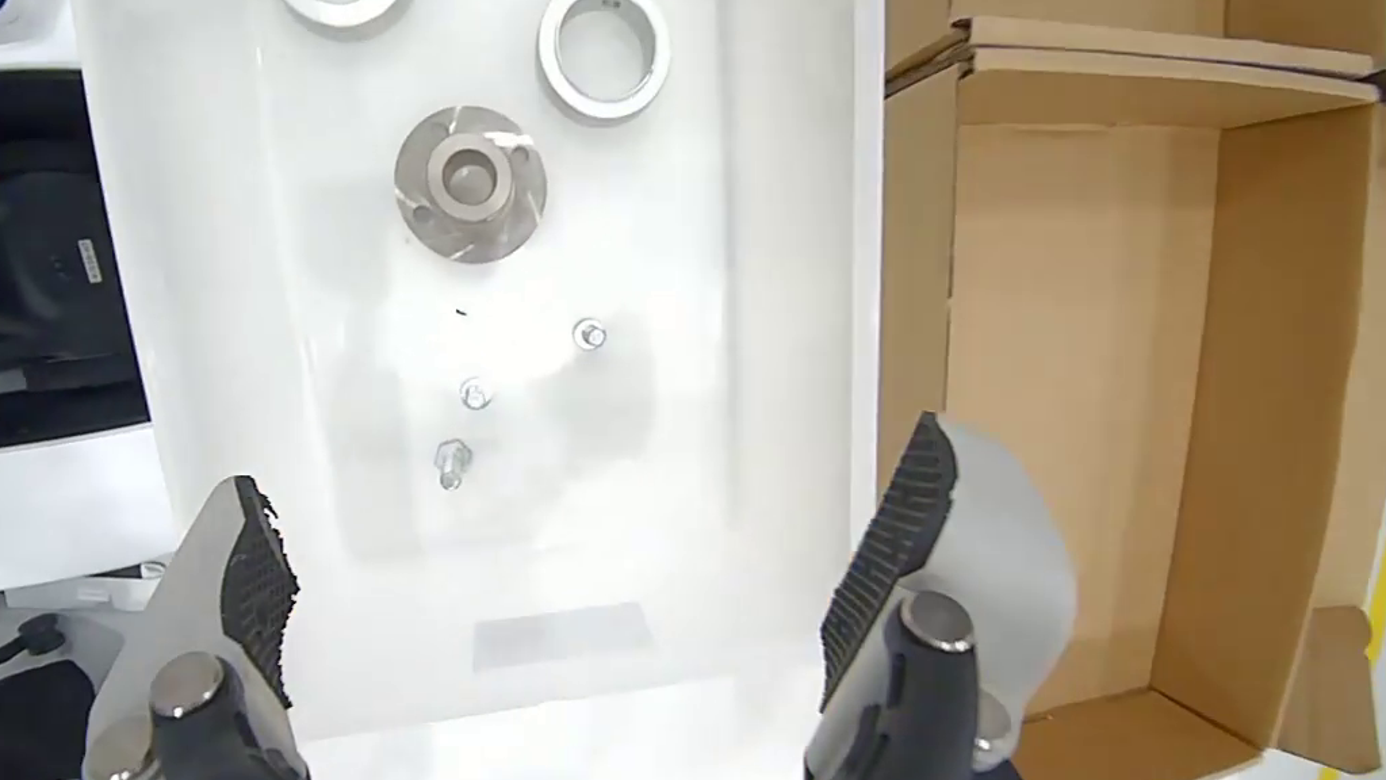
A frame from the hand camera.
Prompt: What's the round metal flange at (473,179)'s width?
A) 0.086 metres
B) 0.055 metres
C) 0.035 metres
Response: B

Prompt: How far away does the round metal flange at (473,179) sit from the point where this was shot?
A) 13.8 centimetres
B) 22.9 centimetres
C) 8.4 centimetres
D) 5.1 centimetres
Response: B

